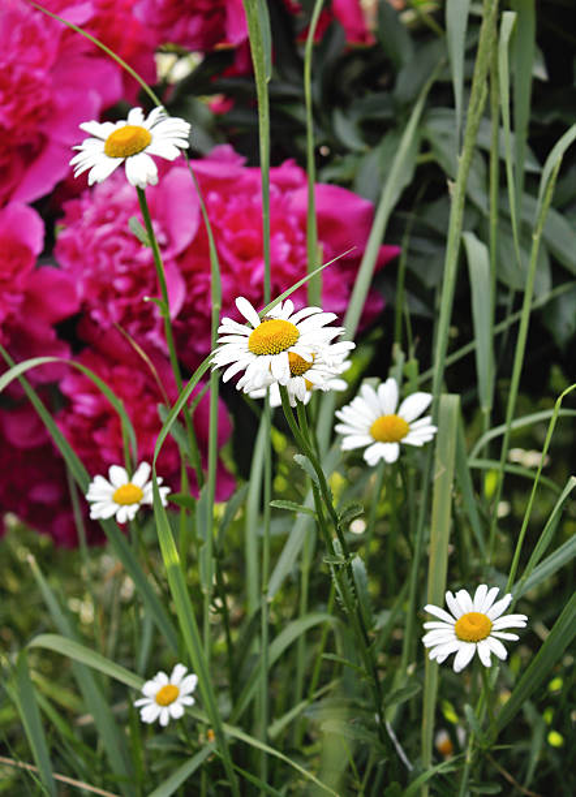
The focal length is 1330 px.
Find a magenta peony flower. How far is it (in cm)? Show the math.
Position in the image: (188, 248)
Opposite edges: (60, 263), (396, 248)
Size in the image = sqrt((396 - 60)**2 + (263 - 248)**2) = 336 px
True size ~ 18.4 cm
Depth = focal length * true size / size in the image = 1330 * 18.4 / 336 = 72.8 cm
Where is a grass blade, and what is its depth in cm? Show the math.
Position in the image: (438, 547)
Opposite edges: (426, 766), (450, 395)
Size in the image = sqrt((450 - 426)**2 + (766 - 395)**2) = 372 px
True size ~ 16.9 cm
Depth = focal length * true size / size in the image = 1330 * 16.9 / 372 = 60.4 cm
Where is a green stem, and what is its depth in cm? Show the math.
Position in the image: (519, 357)
Opposite edges: (488, 560), (558, 162)
Size in the image = sqrt((558 - 488)**2 + (560 - 162)**2) = 404 px
True size ~ 18.7 cm
Depth = focal length * true size / size in the image = 1330 * 18.7 / 404 = 61.6 cm
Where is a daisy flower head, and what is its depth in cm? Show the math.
Position in the image: (273, 344)
Opposite edges: (213, 360), (342, 327)
Size in the image = sqrt((342 - 213)**2 + (360 - 327)**2) = 133 px
True size ~ 4.7 cm
Depth = focal length * true size / size in the image = 1330 * 4.7 / 133 = 47.0 cm
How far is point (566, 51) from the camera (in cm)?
80.0
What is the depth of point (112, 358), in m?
0.752
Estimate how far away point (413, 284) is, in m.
0.769
